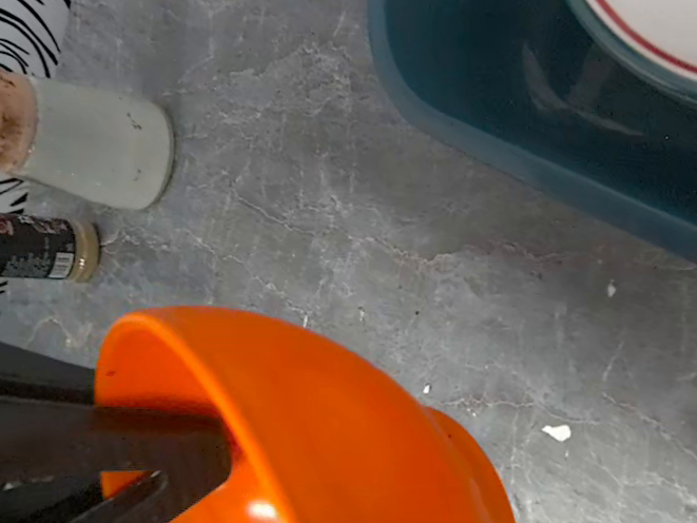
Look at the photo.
Q1. How far into the scene is the surface at column 592, row 19, counting from the camera (millimetres)? Leave out the unit.
A1. 215

Q2. Distance of the surface at column 246, row 76 from the lens (millimetres)? Leave out the unit.
A2. 412

Q3. Taking depth into account, what's the distance between the surface at column 592, row 19 and the surface at column 267, row 133 (millimetres)? Leave out the unit.
A3. 214

Q4. What's the distance from my viewpoint to the surface at column 121, row 204 (millimetres)? Leave out the unit.
A4. 460

